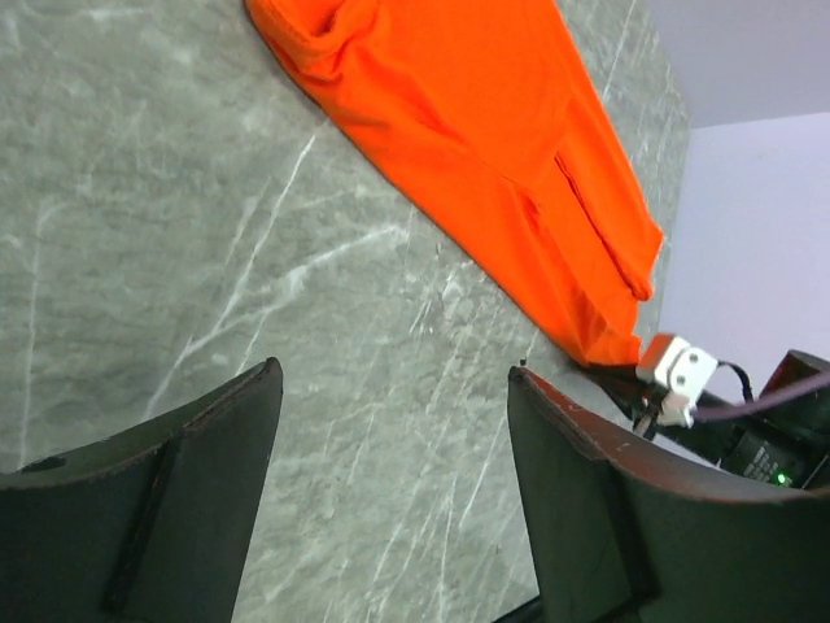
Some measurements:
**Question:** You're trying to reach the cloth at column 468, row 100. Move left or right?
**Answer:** right

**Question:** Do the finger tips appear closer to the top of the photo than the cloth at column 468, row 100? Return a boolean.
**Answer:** false

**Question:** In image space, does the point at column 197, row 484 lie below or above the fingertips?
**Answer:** below

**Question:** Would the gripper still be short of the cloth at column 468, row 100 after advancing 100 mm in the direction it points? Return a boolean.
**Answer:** true

